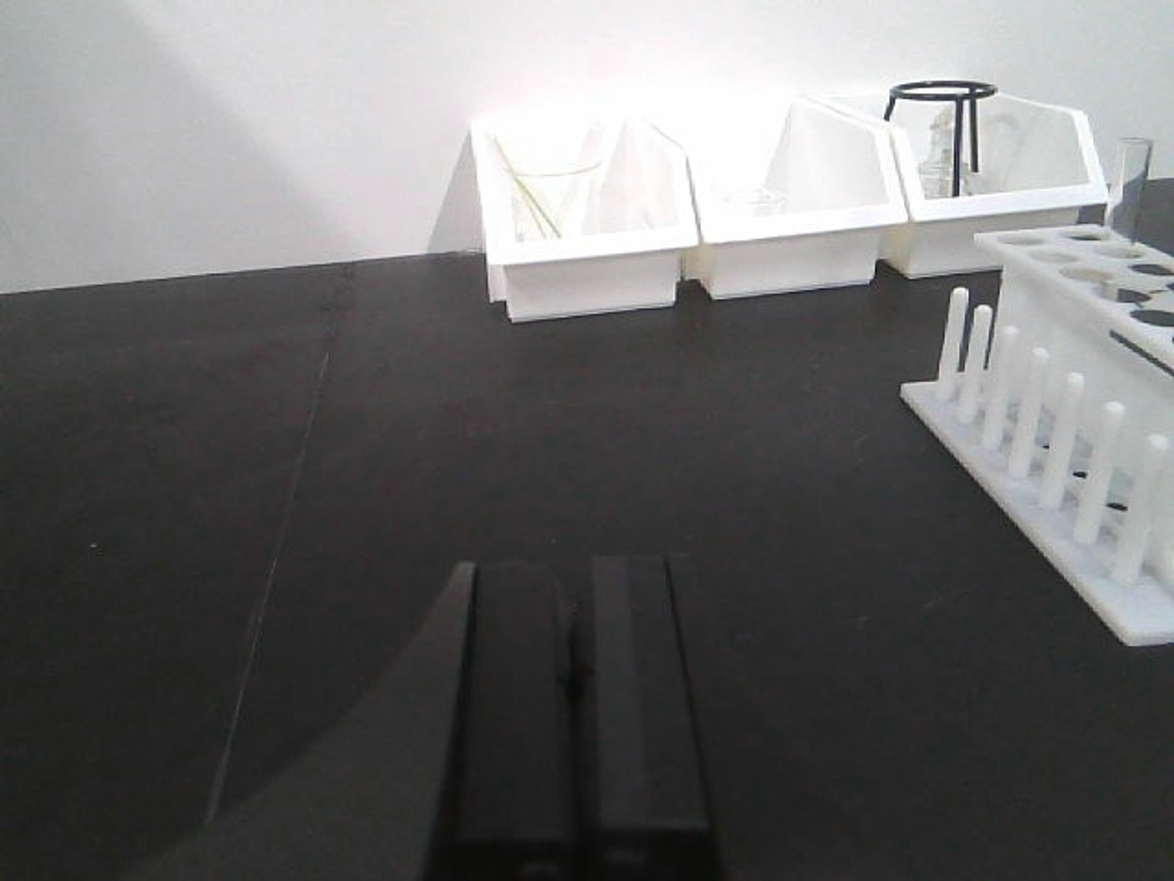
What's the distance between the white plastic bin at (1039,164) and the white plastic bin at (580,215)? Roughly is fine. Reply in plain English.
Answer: 384 millimeters
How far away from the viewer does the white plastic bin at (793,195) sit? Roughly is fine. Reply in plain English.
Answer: I'd say 845 millimeters.
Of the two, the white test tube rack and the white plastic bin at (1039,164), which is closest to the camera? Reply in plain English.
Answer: The white test tube rack is closer to the camera.
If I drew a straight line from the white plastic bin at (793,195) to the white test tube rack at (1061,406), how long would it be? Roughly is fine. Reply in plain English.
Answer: That's roughly 463 millimeters.
